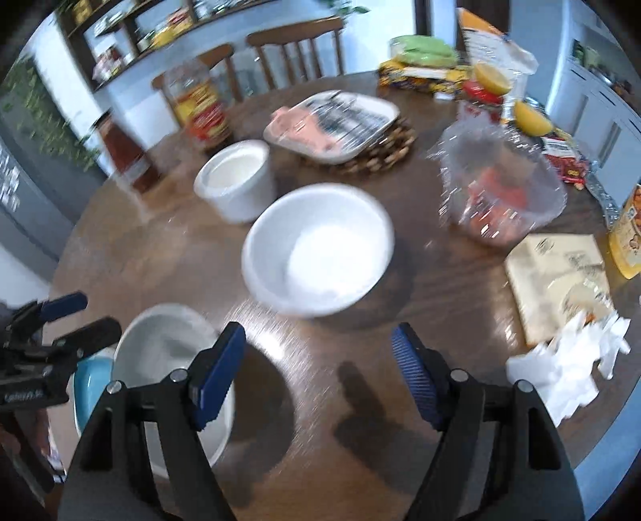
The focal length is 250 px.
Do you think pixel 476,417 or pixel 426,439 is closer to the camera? pixel 476,417
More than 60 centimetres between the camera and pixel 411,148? nope
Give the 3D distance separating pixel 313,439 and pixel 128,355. roughly 18.2 centimetres
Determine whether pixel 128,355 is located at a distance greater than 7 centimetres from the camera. yep
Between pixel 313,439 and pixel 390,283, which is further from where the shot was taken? pixel 390,283
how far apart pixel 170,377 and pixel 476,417 roughly 9.9 centimetres
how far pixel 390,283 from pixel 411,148 roughly 20.4 centimetres
